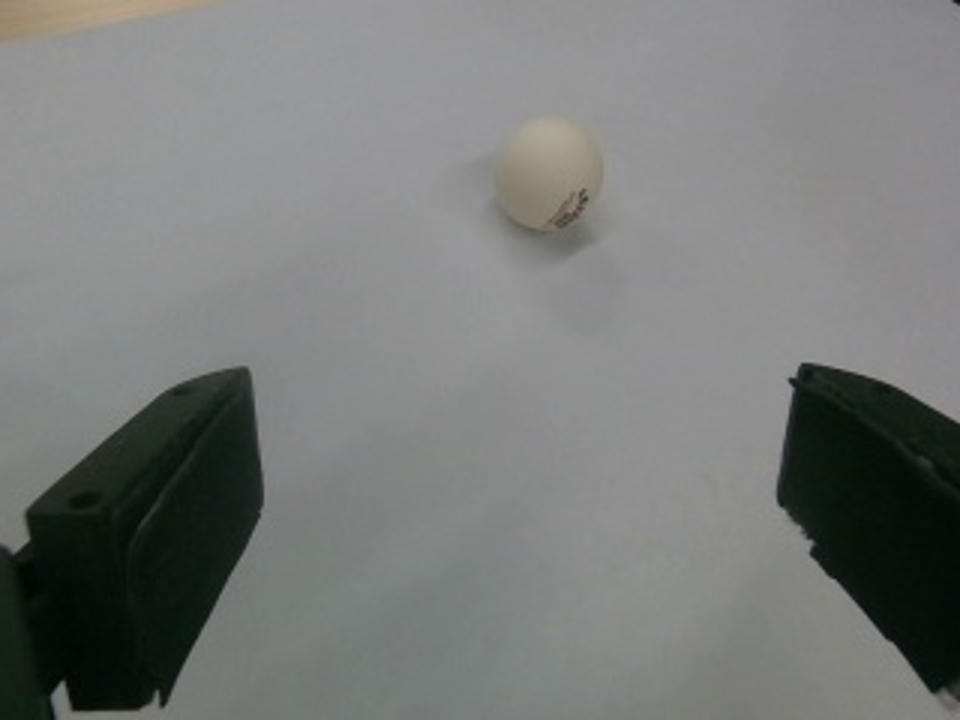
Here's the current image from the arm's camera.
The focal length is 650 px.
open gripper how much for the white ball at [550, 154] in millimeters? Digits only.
37
